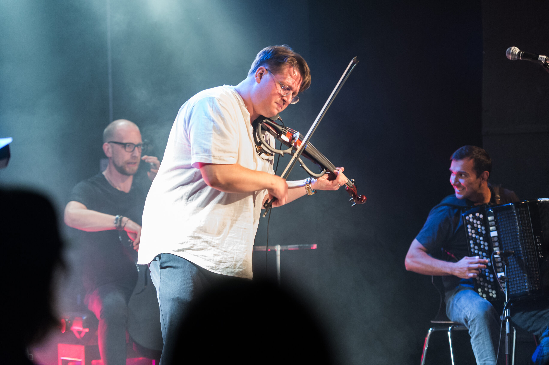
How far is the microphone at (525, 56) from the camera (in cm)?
685.0
